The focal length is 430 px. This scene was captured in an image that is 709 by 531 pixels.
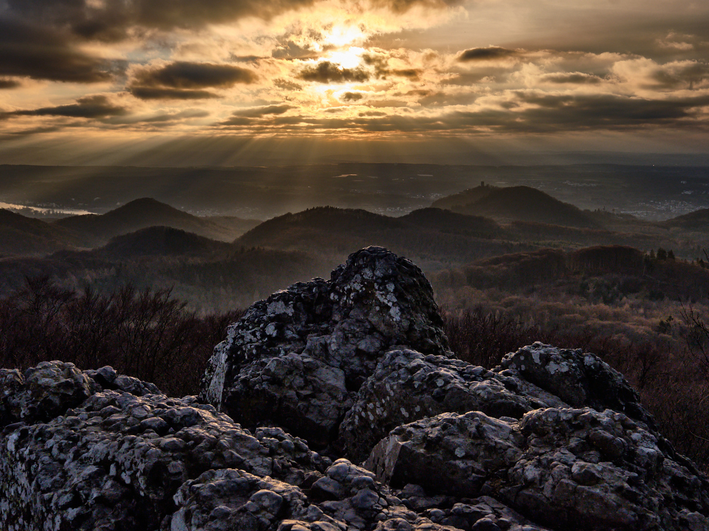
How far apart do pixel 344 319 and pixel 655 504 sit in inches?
323

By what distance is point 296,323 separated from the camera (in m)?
13.2

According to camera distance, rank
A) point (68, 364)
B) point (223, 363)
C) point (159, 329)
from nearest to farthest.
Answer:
point (68, 364) < point (223, 363) < point (159, 329)

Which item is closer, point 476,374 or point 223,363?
point 476,374

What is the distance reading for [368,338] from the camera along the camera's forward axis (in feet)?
39.0

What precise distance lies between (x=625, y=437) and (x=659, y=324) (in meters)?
84.8

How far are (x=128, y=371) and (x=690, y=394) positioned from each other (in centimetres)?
3472

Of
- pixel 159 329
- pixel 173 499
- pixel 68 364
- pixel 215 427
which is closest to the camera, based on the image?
pixel 173 499

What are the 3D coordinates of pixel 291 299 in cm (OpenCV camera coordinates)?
(-197, 109, 1362)

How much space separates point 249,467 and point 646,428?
6.64m

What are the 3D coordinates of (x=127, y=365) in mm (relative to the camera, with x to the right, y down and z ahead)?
(-13857, 6143, 26430)

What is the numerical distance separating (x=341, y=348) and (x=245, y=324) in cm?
325

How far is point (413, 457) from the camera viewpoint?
21.9 feet

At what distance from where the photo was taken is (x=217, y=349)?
43.8 feet

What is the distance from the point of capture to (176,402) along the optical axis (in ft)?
27.4

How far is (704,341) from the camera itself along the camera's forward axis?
222 feet

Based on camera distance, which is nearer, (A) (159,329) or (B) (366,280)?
(B) (366,280)

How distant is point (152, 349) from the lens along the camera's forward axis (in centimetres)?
2909

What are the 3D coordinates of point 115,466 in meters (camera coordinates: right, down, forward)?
(-3.37, 2.85, 6.11)

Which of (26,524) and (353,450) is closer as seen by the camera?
(26,524)

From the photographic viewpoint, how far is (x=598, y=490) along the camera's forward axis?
5.52m

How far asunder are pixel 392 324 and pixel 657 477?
273 inches

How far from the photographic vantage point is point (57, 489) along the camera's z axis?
6.05m
